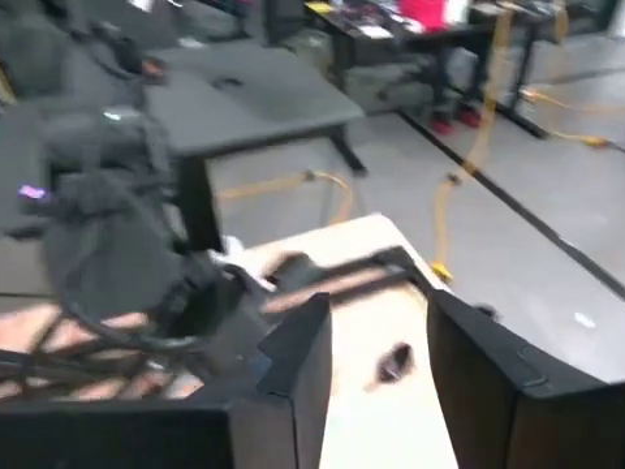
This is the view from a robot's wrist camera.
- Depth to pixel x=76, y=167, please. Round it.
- about 29 cm
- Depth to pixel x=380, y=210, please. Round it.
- about 234 cm
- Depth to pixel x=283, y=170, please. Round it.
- about 268 cm
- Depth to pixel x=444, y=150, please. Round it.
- about 284 cm
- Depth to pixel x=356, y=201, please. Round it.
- about 240 cm
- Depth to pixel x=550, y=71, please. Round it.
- about 384 cm
